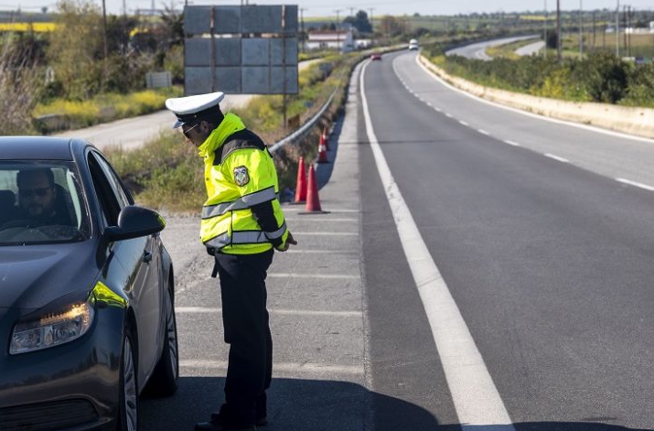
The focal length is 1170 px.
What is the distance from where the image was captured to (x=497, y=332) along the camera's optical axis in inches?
323

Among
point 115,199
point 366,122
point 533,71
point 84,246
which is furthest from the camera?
point 533,71

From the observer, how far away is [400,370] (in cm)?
714

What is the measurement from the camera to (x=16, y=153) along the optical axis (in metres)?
6.18

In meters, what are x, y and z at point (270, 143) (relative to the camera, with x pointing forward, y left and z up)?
(26.84, 1.30, 1.66)

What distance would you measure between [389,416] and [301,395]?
0.69 m

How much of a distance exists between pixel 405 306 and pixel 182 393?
307 cm

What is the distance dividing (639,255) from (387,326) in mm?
4209

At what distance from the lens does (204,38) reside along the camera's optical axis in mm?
38484

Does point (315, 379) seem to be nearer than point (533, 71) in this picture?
Yes

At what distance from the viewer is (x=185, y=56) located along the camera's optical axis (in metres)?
38.1

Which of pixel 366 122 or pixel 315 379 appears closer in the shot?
pixel 315 379

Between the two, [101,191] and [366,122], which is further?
[366,122]

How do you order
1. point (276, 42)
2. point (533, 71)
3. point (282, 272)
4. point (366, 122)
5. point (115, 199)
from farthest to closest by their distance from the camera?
1. point (533, 71)
2. point (366, 122)
3. point (276, 42)
4. point (282, 272)
5. point (115, 199)

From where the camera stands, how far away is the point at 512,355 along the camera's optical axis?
24.4ft

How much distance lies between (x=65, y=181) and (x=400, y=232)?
27.8 ft

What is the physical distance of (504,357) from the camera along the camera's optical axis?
292 inches

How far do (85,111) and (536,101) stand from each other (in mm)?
23184

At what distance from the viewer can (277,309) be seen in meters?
9.28

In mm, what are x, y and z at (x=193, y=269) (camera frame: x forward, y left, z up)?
(11315, 1295, -523)

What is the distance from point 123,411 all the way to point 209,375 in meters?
2.17

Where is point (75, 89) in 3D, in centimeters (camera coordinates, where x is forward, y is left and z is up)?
(7762, 1676, 841)

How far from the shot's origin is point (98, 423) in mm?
4712
